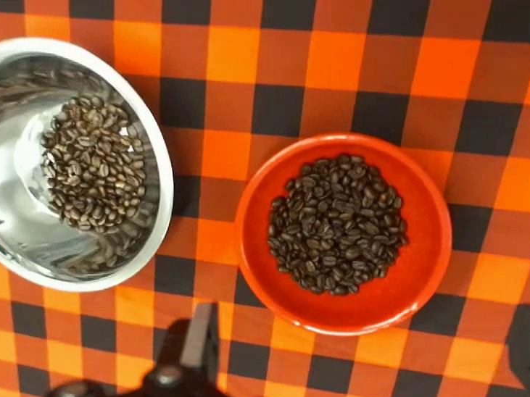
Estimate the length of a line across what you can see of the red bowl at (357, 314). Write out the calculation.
Physical size: about 17.1 cm
Edges: (239, 244), (450, 223)
Apparent size = sqrt((450 - 239)^2 + (244 - 223)^2) = 212 px
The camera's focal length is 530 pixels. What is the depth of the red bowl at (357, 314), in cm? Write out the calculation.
Distance = focal length * physical size / apparent size = 530 * 17.1 / 212 = 42.8 cm
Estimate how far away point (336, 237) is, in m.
0.46
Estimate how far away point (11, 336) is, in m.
0.60
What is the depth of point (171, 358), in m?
0.13
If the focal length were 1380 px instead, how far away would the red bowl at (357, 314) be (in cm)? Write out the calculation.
Distance = focal length * physical size / apparent size = 1380 * 17.1 / 212 = 111.3 cm
